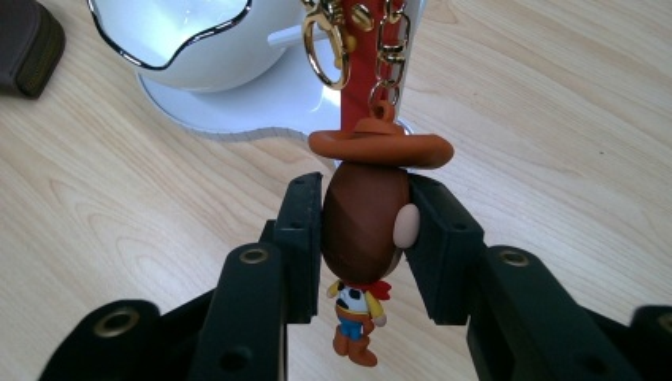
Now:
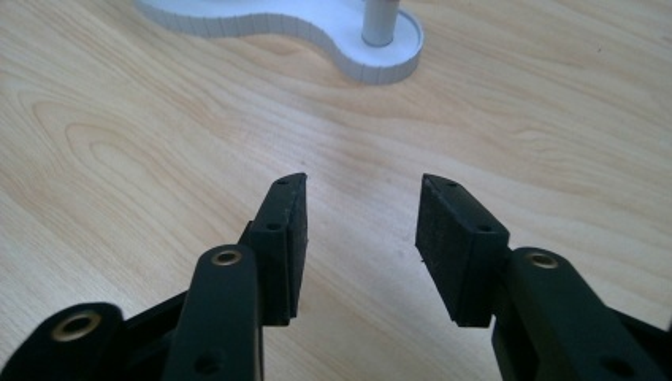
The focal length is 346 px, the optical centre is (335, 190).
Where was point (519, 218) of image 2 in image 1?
hidden
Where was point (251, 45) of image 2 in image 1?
[261, 151]
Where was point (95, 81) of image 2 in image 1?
[133, 193]
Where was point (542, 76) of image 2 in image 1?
[535, 187]
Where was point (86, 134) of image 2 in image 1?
[132, 247]
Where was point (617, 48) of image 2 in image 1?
[621, 150]
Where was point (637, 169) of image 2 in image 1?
[606, 295]
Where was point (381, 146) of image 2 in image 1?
hidden
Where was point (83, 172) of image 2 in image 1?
[134, 284]
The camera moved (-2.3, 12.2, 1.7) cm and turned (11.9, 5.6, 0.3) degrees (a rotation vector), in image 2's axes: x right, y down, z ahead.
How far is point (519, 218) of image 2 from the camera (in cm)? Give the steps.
In image 1: hidden, so can't triangulate
Estimated depth: about 18.0 cm
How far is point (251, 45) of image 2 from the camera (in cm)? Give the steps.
In image 1: (261, 151)
Lens distortion: small
Corrected for the turn = (261, 151) rotated by (-11.9, -5.6, -0.3) degrees = (225, 224)
Parallax in y = 224 - 45 = 179 px
Pixels from centre = 224 - 190 = 34 px
Depth = (focal length * move down - pixels from centre * move ahead) / parallax = (346 * 12.2 - 34 * 1.7) / 179 = (4221.2 - 57.8) / 179 = 4163.4 / 179 = 23.3 cm
